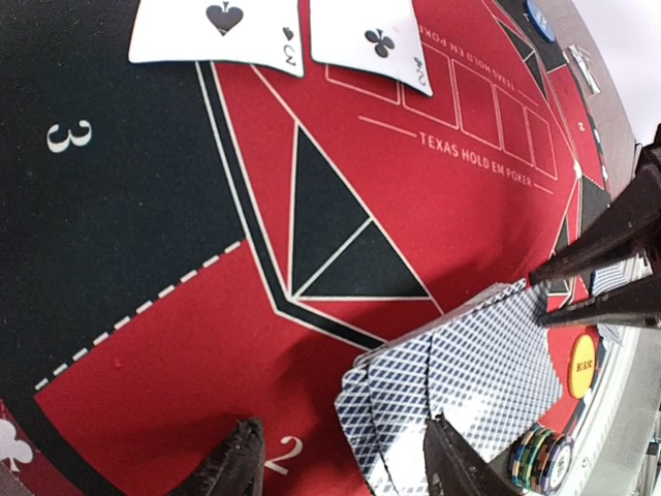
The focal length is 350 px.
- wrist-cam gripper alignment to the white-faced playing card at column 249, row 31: left 1.3 in / up 4.5 in
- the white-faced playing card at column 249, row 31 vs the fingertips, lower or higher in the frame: higher
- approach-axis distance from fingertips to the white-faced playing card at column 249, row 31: 2.2 in
